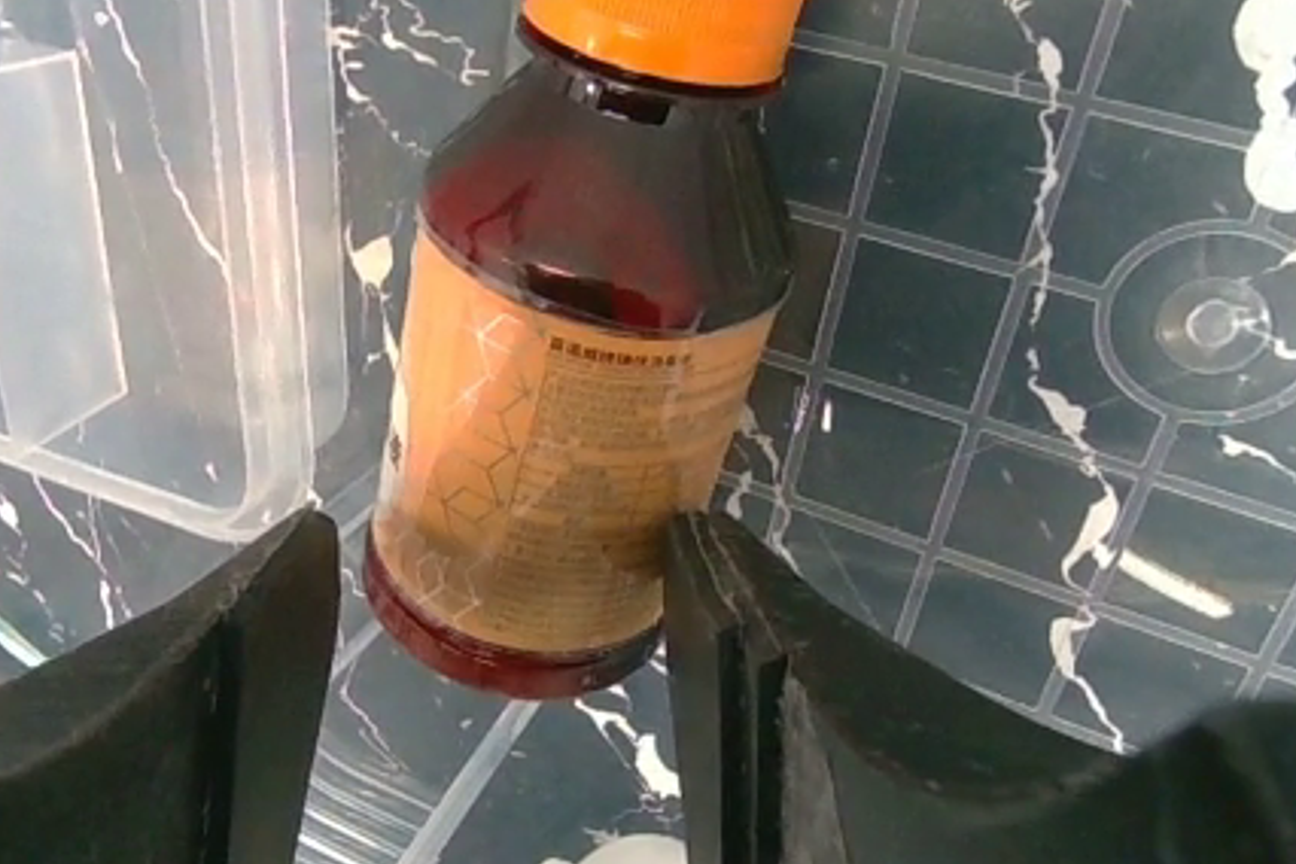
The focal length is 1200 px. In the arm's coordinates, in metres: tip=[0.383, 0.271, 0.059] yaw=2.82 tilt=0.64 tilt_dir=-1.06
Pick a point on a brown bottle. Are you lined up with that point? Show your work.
Brown bottle: pixel (573, 384)
Going straight down, the gripper lands at: (499, 532)
Gap right in the image ≈ 0.012 m
Gap up in the image ≈ 0.025 m
Image right, in the arm's axes = (cos(yaw), sin(yaw)) = (cos(2.82), sin(2.82)) = (-0.949, 0.316)
Image up, in the arm's axes = (-sin(yaw), cos(yaw)) = (-0.316, -0.949)
Move = gap right * image right + gap up * image up = 0.012 * (-0.949, 0.316) + 0.025 * (-0.316, -0.949) = (-0.019, -0.020) m
Goal = tip + move = (0.383, 0.271) + (-0.019, -0.020) = (0.364, 0.251) m
Length of the move = sqrt((-0.019)^2 + (-0.020)^2) = 0.028 m
Lined up (within 0.02 m)? 0.028 >= 0.02, so no
